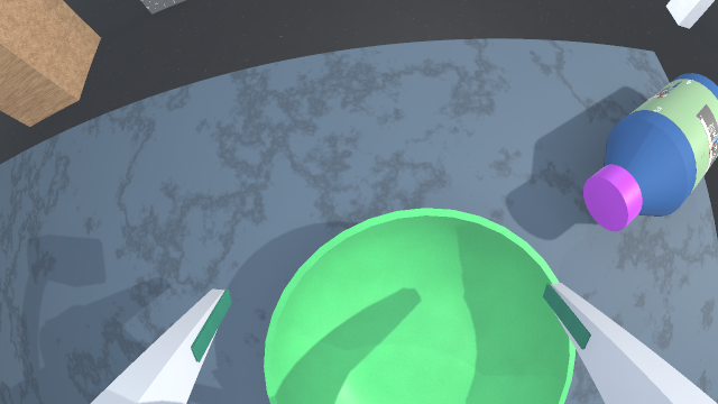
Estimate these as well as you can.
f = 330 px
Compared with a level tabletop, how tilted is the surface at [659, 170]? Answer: 32°
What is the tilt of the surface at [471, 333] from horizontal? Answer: 0°
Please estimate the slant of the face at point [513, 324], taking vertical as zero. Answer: 49°
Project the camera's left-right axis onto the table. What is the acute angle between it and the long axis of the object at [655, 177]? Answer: 28°
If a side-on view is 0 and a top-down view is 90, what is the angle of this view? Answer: 75°
